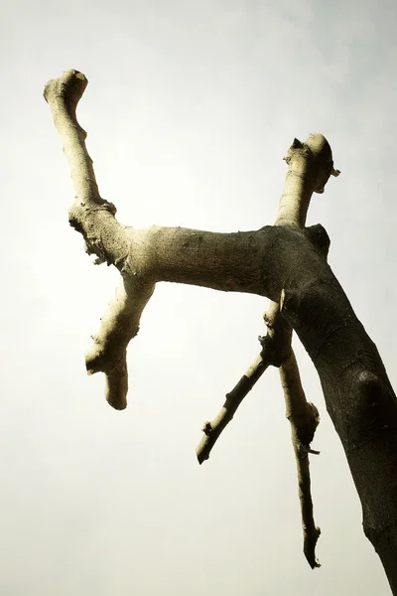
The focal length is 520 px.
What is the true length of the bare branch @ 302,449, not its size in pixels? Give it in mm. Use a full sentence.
Measured along its longest side, the bare branch @ 302,449 is about 480 millimeters.

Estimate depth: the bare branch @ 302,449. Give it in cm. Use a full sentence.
The distance between the lens and the bare branch @ 302,449 is 115.5 centimeters.

